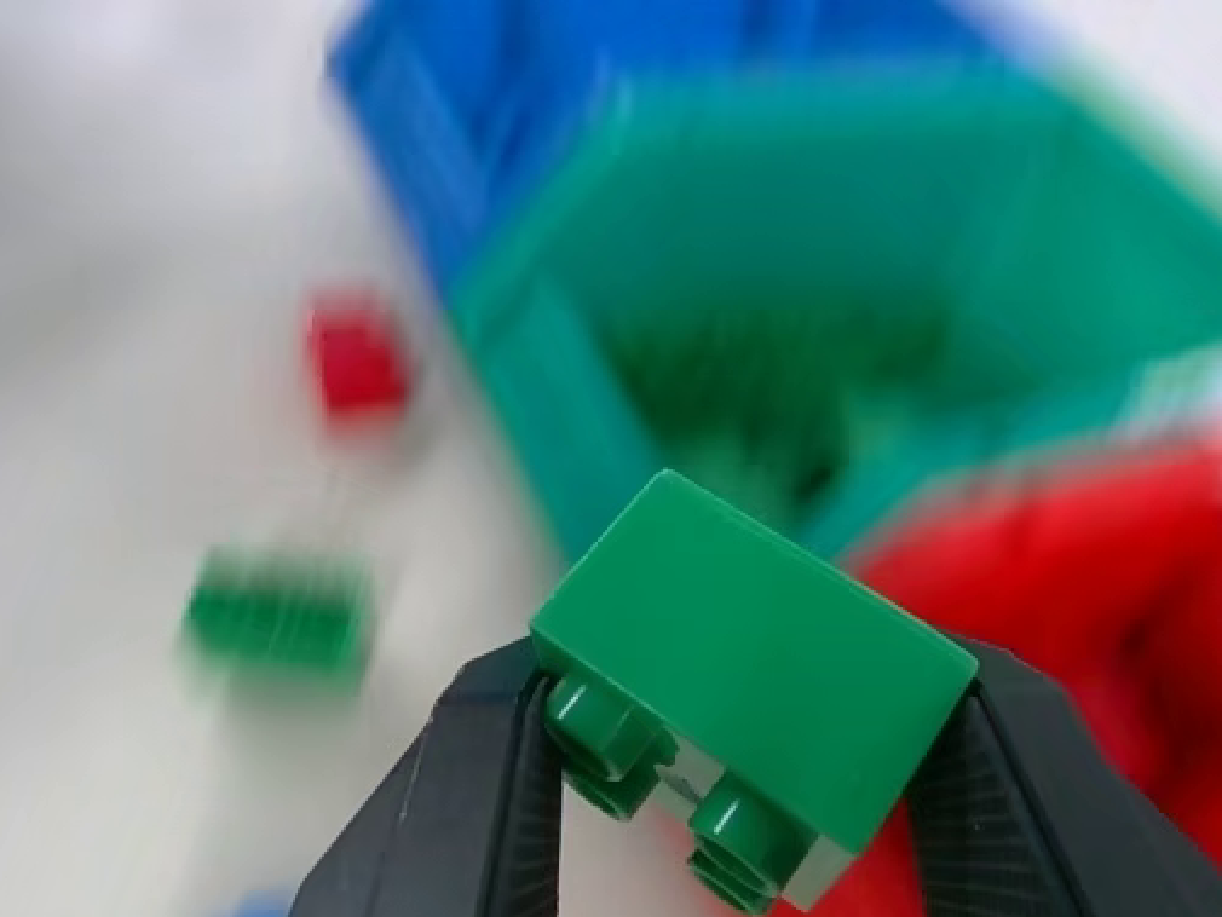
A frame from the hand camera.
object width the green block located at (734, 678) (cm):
3.4
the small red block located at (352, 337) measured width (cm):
2.2
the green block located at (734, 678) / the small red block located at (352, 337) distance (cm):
19.3
